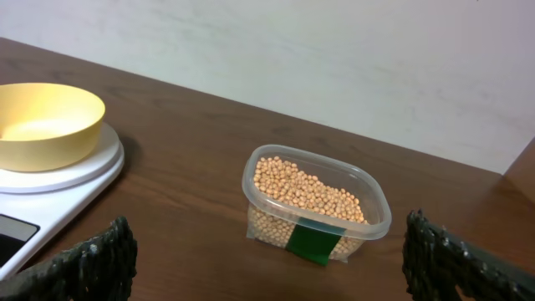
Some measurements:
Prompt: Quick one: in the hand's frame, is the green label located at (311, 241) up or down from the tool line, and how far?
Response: The up/down offset of the green label located at (311, 241) from the tool axis, in the gripper's own frame, is 13.0 cm down.

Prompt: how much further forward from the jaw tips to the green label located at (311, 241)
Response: Measured along the approach axis, the fingertips are short of the green label located at (311, 241) by 14.2 cm.

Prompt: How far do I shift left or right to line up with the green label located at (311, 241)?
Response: The sideways correction needed to align the end effector with the green label located at (311, 241) is 4.6 cm right.

